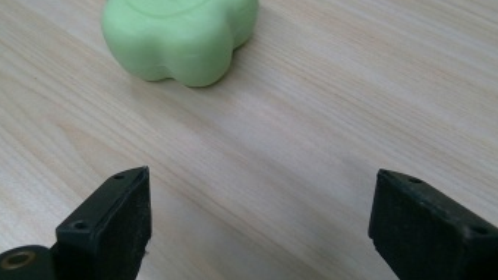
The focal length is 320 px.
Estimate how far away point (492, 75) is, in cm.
14.4
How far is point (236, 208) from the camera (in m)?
0.132
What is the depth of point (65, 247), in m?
0.063
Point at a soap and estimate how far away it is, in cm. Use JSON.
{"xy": [180, 31], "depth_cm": 11.7}
